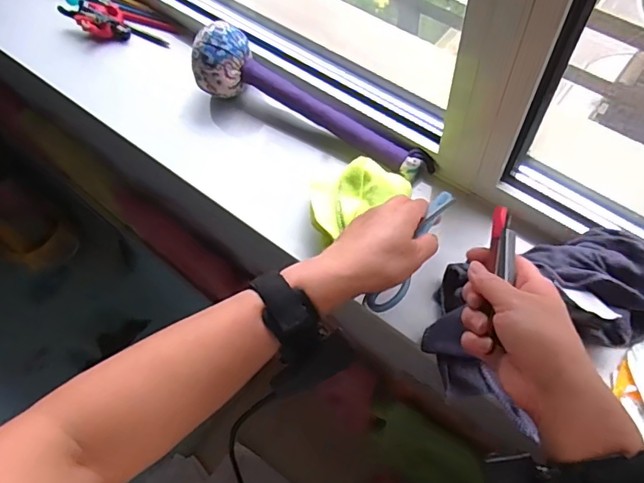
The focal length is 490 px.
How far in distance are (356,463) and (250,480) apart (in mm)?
297

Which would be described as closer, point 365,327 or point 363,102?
point 363,102

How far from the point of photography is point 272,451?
1.303m

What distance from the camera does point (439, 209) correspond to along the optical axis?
45.0 centimetres

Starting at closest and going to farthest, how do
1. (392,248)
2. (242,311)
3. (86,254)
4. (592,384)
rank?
(592,384) < (242,311) < (392,248) < (86,254)

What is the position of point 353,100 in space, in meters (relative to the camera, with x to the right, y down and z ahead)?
(0.039, -0.169, 0.591)

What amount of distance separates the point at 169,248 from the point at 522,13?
1.016 m

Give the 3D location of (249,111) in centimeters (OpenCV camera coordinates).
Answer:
(-9.2, -16.7, 64.0)

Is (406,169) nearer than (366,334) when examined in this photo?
Yes

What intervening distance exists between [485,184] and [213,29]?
36.5 centimetres

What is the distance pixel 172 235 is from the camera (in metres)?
1.192

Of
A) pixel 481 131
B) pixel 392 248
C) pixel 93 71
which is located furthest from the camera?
pixel 93 71

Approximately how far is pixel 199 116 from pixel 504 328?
0.507 m

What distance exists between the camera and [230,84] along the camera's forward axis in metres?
0.605

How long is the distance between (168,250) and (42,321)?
699 millimetres

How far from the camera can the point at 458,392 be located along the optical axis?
449 millimetres

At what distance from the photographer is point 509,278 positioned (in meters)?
0.383

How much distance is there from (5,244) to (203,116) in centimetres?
120.1

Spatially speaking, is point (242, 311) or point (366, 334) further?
point (366, 334)

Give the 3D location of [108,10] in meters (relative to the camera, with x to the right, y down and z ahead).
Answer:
(-0.304, -0.329, 0.725)

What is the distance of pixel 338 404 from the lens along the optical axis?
1.278m

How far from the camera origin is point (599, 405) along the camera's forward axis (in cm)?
28.1

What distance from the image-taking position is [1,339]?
1.587 meters
